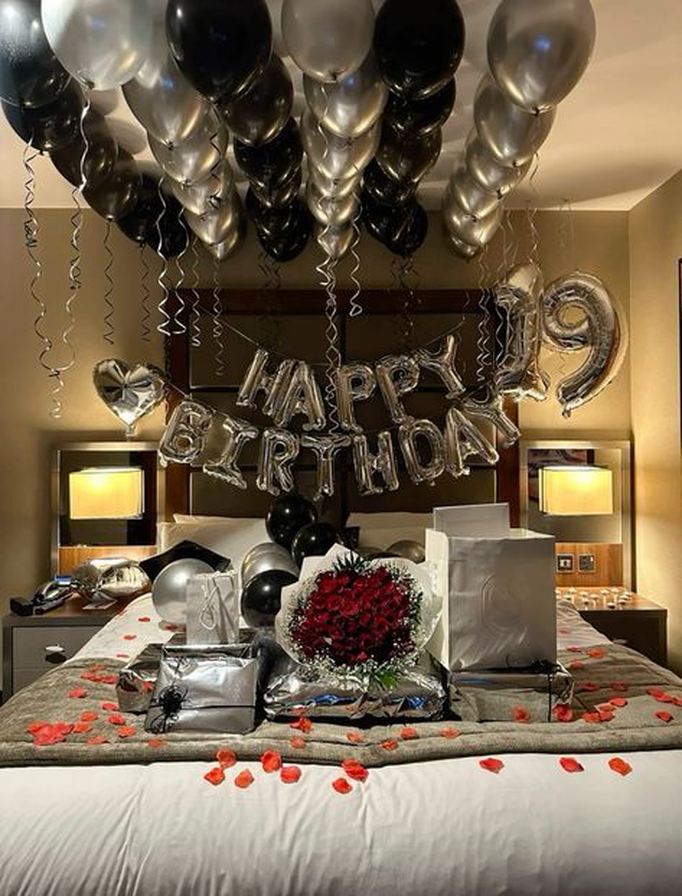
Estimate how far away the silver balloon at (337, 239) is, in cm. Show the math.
Endpoints: (316, 239), (353, 239)
True size ≈ 15.8 cm
Size in pixels = 353 - 316 = 37 px
Focal length ≈ 840 px
Distance from the camera = focal length · true size / size in pixels = 840 · 15.8 / 37 = 358.7 cm
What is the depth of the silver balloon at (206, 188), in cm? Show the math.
Endpoints: (172, 194), (233, 172)
True size ≈ 22.6 cm
Size in pixels = √((233 - 172)² + (194 - 172)²) = 65 px
Distance from the camera = focal length · true size / size in pixels = 840 · 22.6 / 65 = 292.1 cm
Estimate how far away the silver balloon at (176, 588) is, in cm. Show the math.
Endpoints: (194, 558), (161, 621)
True size ≈ 23.7 cm
Size in pixels = √((194 - 161)² + (621 - 558)²) = 71 px
Distance from the camera = focal length · true size / size in pixels = 840 · 23.7 / 71 = 280.4 cm
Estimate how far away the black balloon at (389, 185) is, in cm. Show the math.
Endpoints: (366, 168), (414, 197)
True size ≈ 21.1 cm
Size in pixels = √((414 - 366)² + (197 - 168)²) = 56 px
Distance from the camera = focal length · true size / size in pixels = 840 · 21.1 / 56 = 316.5 cm
